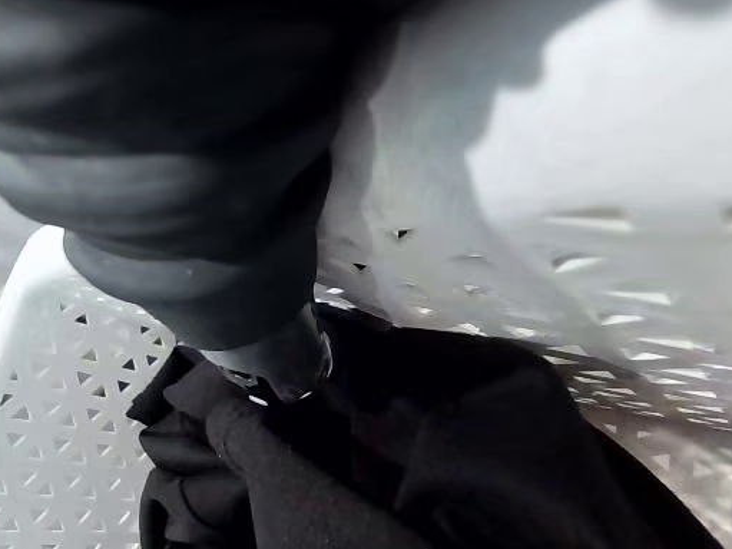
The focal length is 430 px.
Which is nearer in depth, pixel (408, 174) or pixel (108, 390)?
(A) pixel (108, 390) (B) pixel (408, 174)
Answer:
(B) pixel (408, 174)
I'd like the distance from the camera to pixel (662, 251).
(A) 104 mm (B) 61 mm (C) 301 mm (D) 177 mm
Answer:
(B) 61 mm
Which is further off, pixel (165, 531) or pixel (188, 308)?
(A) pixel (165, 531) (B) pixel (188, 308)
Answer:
(A) pixel (165, 531)
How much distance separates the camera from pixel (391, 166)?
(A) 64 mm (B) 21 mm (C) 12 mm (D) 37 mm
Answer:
(A) 64 mm
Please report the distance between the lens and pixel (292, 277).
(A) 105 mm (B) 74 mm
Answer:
(B) 74 mm
